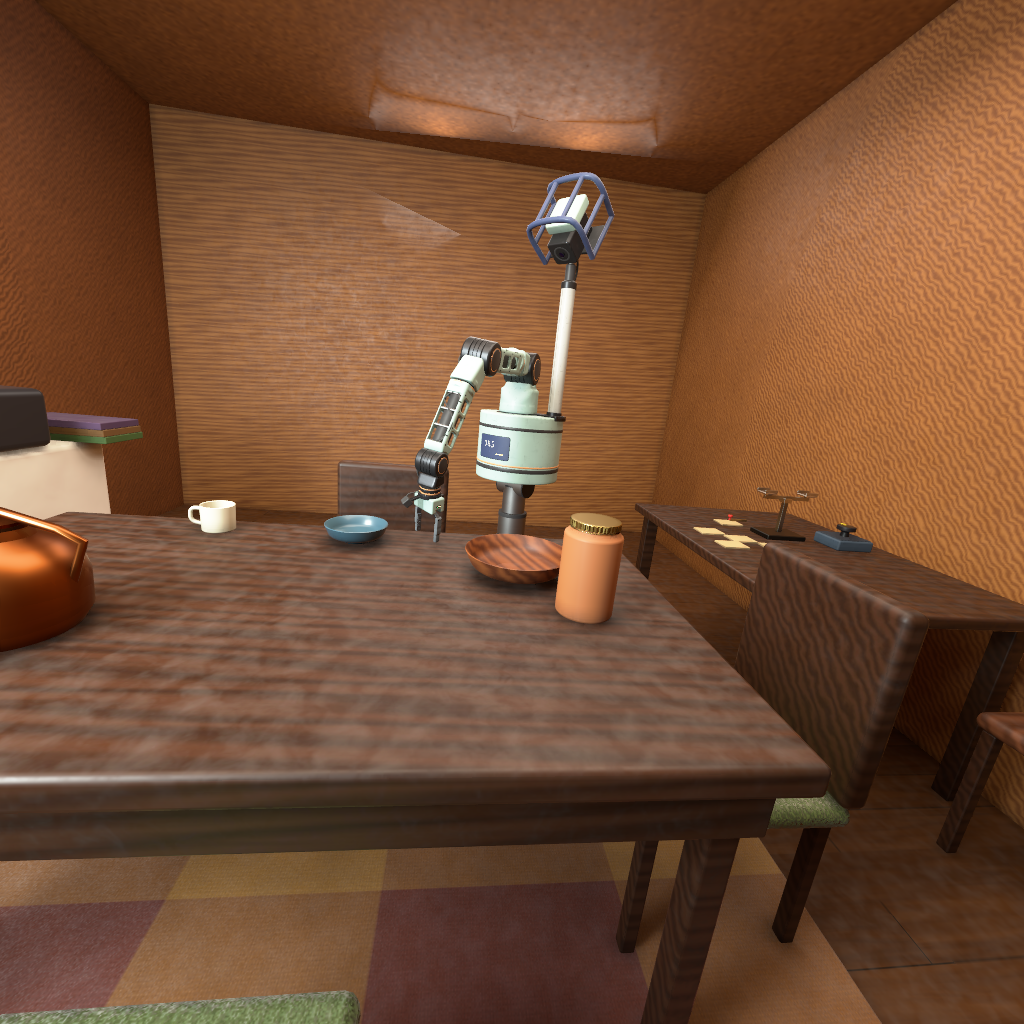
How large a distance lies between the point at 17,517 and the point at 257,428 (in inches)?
139.91

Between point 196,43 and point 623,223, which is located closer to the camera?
point 196,43

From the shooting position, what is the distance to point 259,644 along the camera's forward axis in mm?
817

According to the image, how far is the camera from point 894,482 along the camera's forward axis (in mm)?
2052

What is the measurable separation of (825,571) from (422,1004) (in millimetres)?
1256

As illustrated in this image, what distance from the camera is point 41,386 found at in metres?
2.592

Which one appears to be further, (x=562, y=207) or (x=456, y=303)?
(x=456, y=303)

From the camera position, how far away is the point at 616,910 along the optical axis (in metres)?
1.148

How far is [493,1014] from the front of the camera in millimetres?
935

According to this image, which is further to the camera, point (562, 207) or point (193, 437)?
point (193, 437)

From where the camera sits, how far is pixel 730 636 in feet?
8.662

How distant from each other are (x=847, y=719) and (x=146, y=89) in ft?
16.555

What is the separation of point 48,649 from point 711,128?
3.991 m

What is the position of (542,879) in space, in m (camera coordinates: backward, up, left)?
(-1.204, -0.954, -0.079)

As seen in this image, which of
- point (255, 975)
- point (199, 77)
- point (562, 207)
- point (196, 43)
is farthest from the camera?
point (199, 77)

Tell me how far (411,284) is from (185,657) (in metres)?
3.694

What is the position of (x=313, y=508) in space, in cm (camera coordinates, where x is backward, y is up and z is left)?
(-418.0, 3.2, 178.8)

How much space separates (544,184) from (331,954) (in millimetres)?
4526

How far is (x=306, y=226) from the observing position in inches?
141.81

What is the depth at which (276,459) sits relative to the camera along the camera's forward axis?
403.3 centimetres

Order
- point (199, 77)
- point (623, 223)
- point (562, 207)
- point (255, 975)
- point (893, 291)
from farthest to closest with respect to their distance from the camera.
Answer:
point (623, 223), point (199, 77), point (893, 291), point (562, 207), point (255, 975)

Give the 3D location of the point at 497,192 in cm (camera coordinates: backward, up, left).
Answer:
(-368.4, 253.7, 11.5)

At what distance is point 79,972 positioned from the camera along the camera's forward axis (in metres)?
0.937
